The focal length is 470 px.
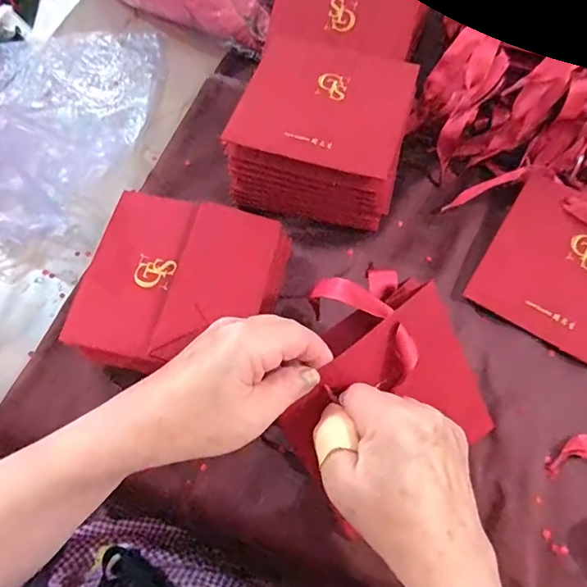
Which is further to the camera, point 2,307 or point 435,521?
point 2,307

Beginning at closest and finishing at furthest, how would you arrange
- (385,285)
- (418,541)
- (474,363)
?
(418,541), (385,285), (474,363)

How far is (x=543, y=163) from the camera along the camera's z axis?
0.442m

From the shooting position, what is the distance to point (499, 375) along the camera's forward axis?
15.19 inches

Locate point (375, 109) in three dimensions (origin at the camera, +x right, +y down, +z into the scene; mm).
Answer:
(70, -158, 404)

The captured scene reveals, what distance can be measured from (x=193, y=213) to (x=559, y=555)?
0.374 m

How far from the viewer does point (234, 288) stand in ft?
1.225

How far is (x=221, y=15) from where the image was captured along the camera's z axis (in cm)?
49.1

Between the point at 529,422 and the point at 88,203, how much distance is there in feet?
1.425

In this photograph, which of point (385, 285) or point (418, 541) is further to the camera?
point (385, 285)

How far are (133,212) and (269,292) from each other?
0.132 metres

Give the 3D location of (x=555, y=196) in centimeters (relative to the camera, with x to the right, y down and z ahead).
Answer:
(23.7, -8.8, 42.6)

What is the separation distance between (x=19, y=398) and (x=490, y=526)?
38.0 cm

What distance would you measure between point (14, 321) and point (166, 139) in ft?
0.757

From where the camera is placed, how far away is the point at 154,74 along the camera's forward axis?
1.697 ft

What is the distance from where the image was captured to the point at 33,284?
42.6 centimetres

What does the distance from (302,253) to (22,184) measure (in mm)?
257

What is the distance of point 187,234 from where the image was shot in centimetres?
38.5

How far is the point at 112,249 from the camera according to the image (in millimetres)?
381

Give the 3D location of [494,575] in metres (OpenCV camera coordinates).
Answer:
(0.107, 0.150, 0.250)

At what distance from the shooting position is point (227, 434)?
0.242 m

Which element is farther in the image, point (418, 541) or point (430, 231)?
point (430, 231)

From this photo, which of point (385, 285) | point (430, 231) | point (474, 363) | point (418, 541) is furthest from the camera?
point (430, 231)
